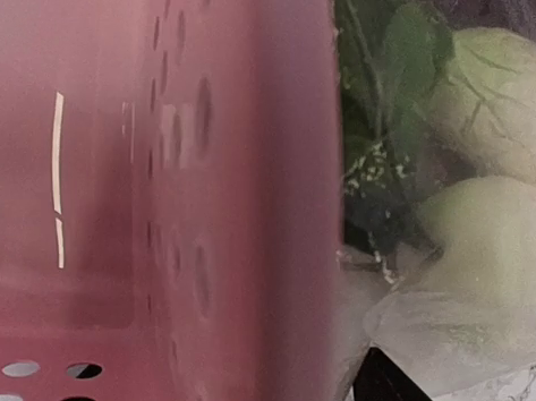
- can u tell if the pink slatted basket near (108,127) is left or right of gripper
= left
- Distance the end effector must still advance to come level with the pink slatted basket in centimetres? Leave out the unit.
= 3.2
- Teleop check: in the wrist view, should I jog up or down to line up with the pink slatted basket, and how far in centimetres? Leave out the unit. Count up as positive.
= 5.7
